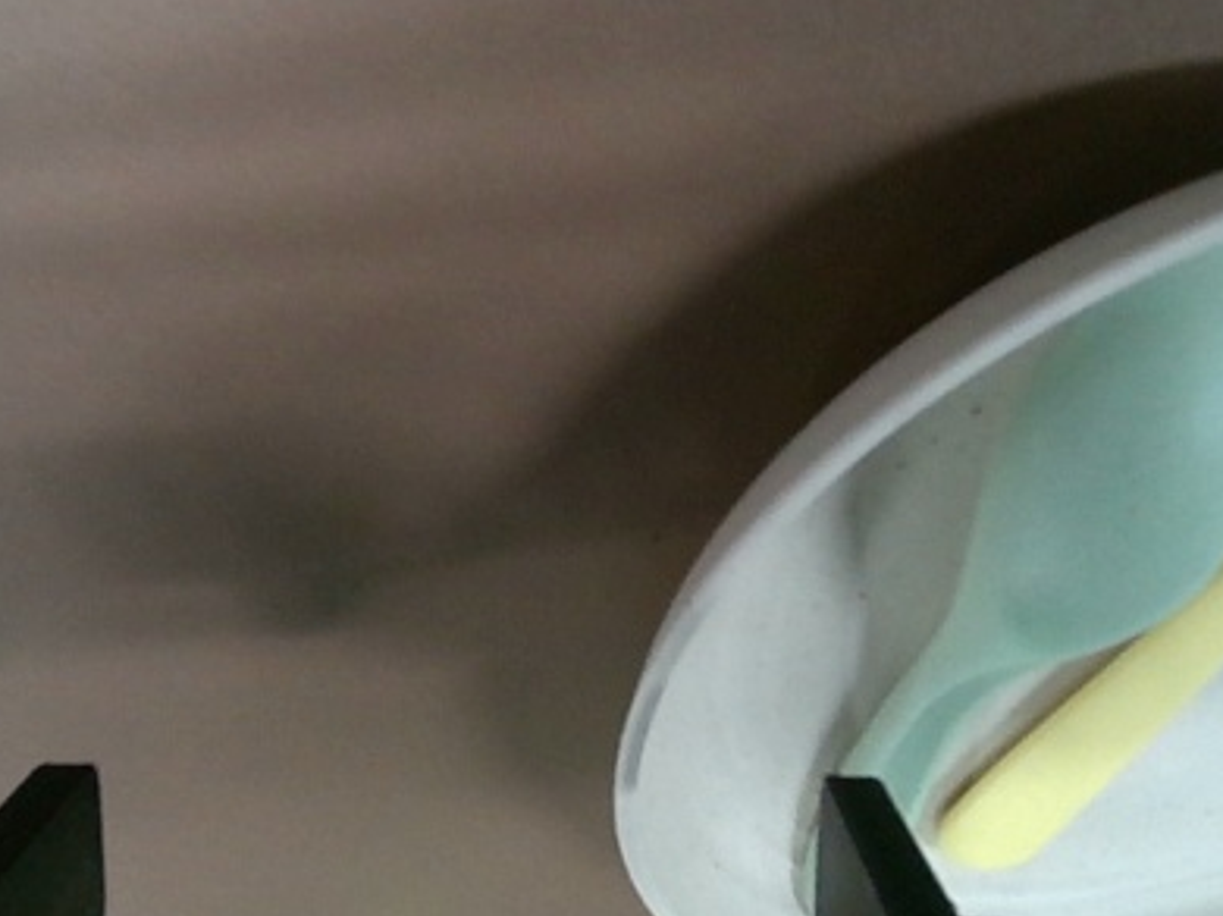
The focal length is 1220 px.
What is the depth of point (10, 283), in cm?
14.3
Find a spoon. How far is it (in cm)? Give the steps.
Location: (1139, 456)
Edge pixels: (987, 481), (1200, 588)
Size in the image = √((1200 − 987)² + (588 − 481)²) = 238 px
Physical size ≈ 3.1 cm
Depth = focal length × physical size ÷ size in the image = 1220 × 3.1 ÷ 238 = 15.9 cm
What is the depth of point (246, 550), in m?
0.17
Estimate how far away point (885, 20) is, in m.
0.13
